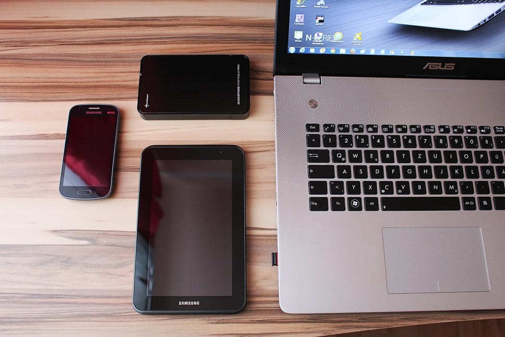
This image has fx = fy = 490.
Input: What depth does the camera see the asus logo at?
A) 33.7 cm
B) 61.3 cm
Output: B
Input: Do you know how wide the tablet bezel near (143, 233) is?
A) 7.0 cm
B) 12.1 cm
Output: B
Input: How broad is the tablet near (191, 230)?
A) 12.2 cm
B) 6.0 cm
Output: A
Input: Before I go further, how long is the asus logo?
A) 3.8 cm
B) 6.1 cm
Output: A
